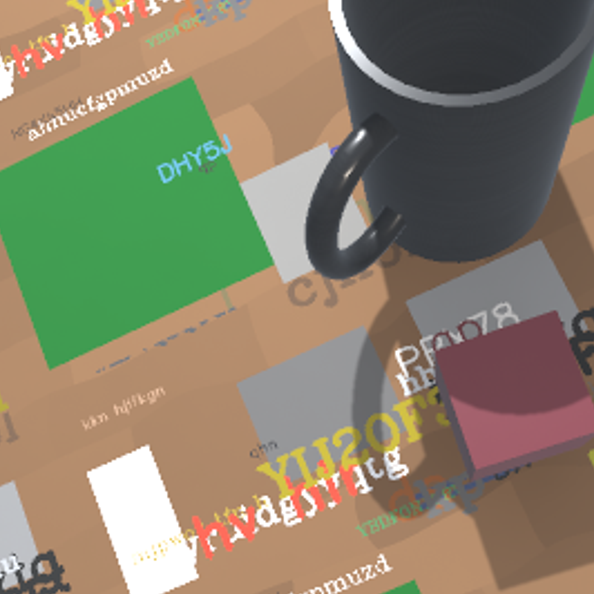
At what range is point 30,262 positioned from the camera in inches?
13.58

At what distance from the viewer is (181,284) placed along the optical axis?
33.1cm

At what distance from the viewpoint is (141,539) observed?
0.30m

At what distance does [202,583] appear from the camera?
0.962 feet

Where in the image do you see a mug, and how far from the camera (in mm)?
(458, 21), 293 mm

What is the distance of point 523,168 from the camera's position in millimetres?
253

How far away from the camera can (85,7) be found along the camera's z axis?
14.86 inches

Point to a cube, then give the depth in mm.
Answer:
[514,396], 257 mm
